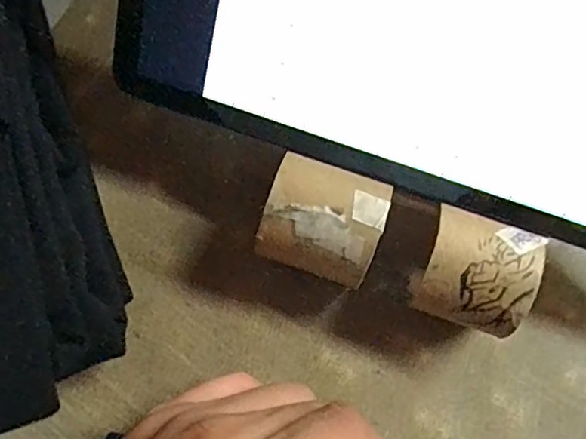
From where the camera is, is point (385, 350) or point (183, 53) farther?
point (385, 350)

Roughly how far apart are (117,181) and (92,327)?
69 millimetres

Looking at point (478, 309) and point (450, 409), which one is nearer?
point (478, 309)

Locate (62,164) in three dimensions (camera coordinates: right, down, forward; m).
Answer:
(-0.086, -0.021, 0.224)

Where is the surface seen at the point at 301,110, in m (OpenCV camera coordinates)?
(0.003, -0.039, 0.211)

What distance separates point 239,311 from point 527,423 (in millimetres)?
126

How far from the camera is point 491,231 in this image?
8.14 inches

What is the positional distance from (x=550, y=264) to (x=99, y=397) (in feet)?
0.636

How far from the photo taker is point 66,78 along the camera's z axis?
0.251m

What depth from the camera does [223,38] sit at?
0.204 meters

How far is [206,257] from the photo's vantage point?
24.8cm

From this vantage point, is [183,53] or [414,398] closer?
[183,53]

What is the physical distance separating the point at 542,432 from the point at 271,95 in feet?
0.562

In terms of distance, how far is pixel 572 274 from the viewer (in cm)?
24.4

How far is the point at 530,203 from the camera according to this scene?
0.679 feet

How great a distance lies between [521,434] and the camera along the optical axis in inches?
9.13

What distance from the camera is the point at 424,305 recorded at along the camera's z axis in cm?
21.2

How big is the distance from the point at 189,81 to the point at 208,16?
0.96 inches

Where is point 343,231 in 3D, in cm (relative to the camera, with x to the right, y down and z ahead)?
(1.8, 0.4, 20.5)

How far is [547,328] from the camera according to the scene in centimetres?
24.1
